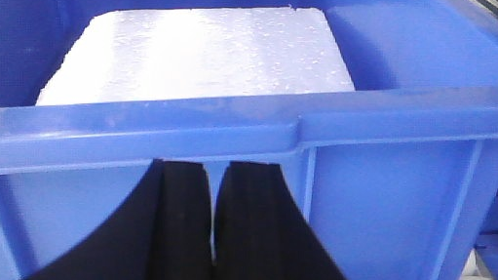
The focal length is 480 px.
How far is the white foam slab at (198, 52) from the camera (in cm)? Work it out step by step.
Physical span ~ 24.1 cm
Endpoints: (64, 58), (336, 46)
Apparent span = sqrt((336 - 64)**2 + (58 - 46)**2) = 272 px
Distance from the camera = focal length * physical span / apparent span = 480 * 24.1 / 272 = 42.5 cm
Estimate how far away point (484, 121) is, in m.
0.182
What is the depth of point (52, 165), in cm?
17.8
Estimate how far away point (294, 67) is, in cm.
39.7
